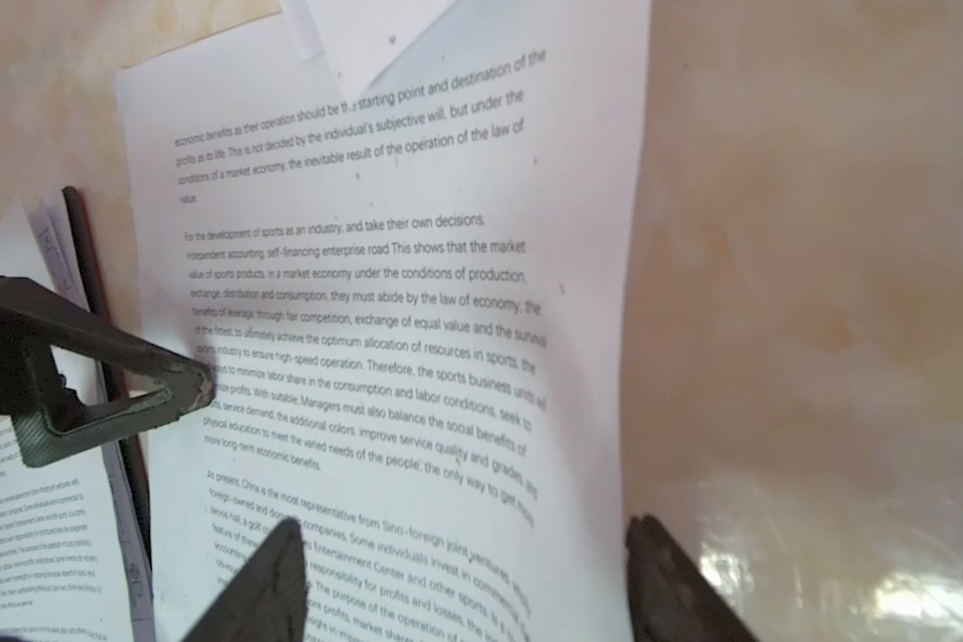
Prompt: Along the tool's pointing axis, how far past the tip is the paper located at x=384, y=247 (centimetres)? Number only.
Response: 7.0

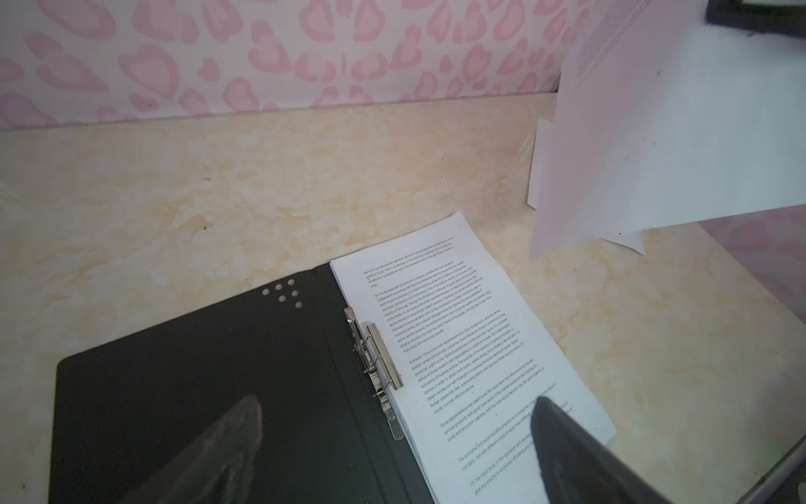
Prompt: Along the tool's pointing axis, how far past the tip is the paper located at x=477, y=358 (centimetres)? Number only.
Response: 18.1

